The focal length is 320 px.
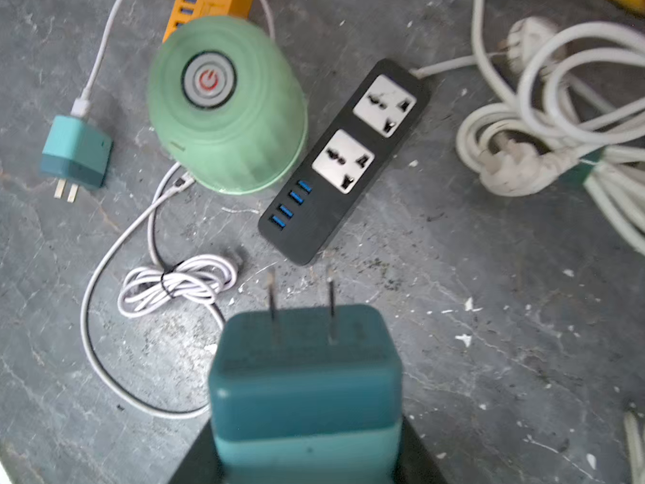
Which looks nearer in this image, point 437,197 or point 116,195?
point 437,197

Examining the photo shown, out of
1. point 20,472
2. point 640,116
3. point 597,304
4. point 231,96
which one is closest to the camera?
point 231,96

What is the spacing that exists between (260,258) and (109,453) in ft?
0.629

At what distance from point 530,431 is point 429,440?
71 millimetres

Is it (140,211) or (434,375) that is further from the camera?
(140,211)

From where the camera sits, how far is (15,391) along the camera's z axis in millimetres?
273

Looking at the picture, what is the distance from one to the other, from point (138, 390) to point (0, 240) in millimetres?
184

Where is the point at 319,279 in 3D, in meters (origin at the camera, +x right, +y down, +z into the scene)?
(-0.003, 0.028, 0.260)

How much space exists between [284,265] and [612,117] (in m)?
0.248

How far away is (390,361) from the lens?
6.8 centimetres

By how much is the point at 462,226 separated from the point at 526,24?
14.1cm

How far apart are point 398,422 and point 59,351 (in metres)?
0.319

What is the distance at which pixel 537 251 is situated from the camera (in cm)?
24.7

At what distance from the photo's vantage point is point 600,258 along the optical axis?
24.3 cm

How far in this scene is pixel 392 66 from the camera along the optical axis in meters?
0.239

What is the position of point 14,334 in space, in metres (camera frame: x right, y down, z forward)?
(-0.271, 0.075, 0.278)

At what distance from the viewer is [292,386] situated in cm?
6.6

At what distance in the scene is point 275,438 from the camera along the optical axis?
0.228 feet

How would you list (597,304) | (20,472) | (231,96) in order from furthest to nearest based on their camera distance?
(20,472), (597,304), (231,96)

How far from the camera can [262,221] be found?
23.8 cm

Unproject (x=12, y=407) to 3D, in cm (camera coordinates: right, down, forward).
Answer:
(-26.6, 13.2, 27.3)

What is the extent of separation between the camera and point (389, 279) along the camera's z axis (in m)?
0.255
